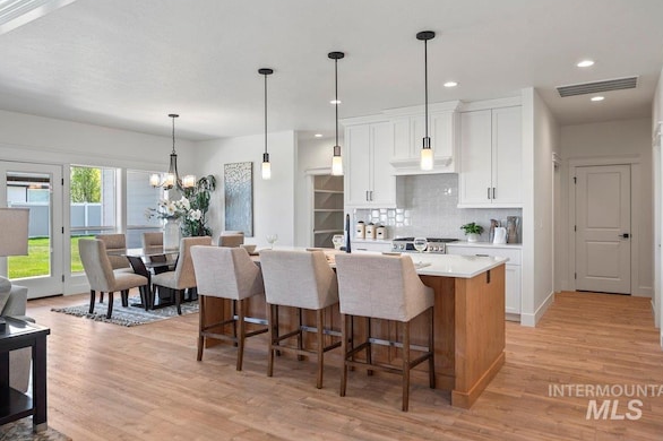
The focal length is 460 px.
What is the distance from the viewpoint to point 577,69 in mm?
4404

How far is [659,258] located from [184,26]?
5.05 meters

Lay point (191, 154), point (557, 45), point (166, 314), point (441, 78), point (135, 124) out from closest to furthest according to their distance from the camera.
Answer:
point (557, 45), point (441, 78), point (166, 314), point (135, 124), point (191, 154)

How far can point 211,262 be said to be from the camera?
370 cm

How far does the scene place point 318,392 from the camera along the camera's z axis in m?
3.20

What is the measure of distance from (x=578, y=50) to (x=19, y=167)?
269 inches

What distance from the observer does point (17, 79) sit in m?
4.70

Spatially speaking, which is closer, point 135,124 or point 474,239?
point 474,239

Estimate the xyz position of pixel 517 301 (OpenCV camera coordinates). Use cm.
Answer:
(207, 90, 519)

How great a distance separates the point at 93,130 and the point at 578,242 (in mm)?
7776

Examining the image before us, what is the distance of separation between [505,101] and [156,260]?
464 centimetres

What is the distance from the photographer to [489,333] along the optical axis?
3432mm

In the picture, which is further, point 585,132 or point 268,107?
point 585,132

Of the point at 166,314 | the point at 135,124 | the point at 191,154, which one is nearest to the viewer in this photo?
the point at 166,314

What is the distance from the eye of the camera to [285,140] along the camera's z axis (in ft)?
25.2

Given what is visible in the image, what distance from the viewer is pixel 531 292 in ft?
16.5

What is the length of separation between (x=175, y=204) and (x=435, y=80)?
443 cm

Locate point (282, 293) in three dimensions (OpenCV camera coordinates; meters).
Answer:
(-0.36, 0.53, 3.38)

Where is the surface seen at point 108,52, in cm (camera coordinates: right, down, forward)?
(-190, -143, 390)

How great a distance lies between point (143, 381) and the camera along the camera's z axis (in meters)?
3.40

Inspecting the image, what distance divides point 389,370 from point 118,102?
4.67m

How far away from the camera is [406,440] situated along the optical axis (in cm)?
253

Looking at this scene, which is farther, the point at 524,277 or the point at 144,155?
the point at 144,155
